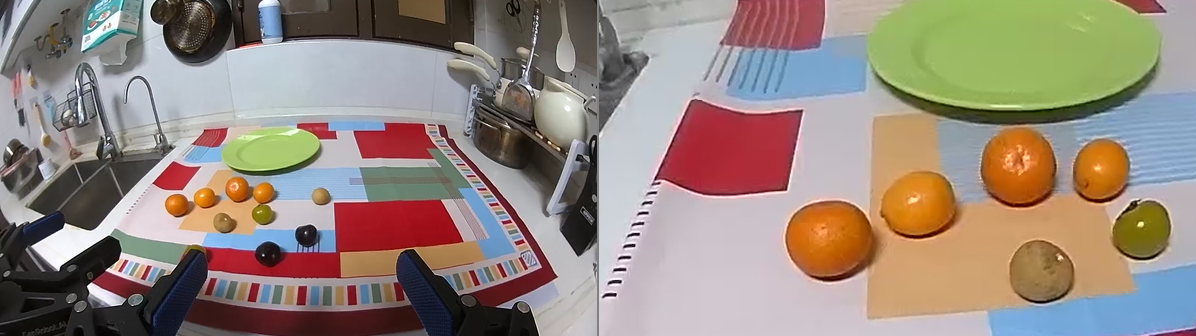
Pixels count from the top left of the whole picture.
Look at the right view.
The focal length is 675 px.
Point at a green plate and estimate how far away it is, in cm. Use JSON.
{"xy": [1015, 48], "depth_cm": 51.4}
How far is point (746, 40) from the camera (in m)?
0.55
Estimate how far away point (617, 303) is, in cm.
30.1
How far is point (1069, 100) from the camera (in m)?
0.42
